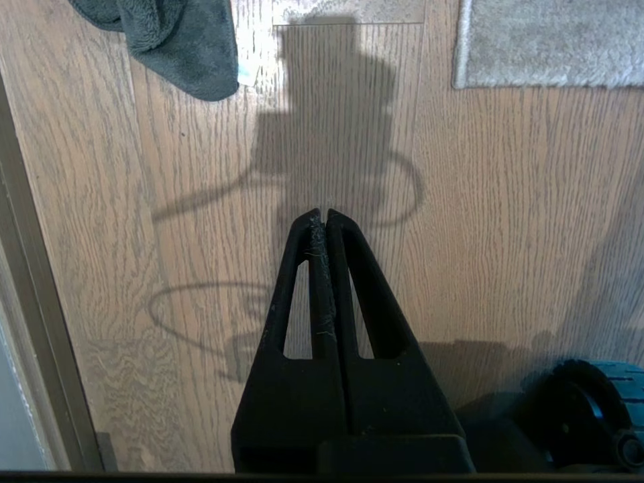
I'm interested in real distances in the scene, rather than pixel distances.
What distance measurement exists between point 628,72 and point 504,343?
292 mm

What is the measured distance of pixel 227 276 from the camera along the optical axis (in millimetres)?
464

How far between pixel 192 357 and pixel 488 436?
1.157 feet

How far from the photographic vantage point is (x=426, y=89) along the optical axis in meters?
0.401

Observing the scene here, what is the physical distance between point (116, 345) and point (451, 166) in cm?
41.6

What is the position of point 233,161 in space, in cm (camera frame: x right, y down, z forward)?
(-8.5, -7.6, 41.5)

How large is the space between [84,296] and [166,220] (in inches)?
5.41

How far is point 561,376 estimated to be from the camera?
516mm

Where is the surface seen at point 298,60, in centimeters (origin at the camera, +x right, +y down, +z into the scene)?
(-2.1, -15.7, 38.4)

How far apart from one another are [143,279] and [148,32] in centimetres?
25.1

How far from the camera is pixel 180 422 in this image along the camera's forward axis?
544 mm

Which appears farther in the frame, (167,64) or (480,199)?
(480,199)

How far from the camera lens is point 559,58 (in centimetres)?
38.7

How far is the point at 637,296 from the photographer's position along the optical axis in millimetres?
501

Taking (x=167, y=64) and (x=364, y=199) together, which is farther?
(x=364, y=199)

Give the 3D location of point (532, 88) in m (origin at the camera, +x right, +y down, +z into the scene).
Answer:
(0.186, -0.136, 0.407)

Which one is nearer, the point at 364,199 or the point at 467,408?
the point at 364,199

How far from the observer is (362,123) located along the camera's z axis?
40.9cm

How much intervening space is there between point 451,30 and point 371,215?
17.5cm

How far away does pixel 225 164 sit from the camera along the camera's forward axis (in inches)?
16.37

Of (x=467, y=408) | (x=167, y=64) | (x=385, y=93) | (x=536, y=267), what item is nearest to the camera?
(x=167, y=64)

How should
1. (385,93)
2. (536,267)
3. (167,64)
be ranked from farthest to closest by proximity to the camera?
(536,267) → (385,93) → (167,64)

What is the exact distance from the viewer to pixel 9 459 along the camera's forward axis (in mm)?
410
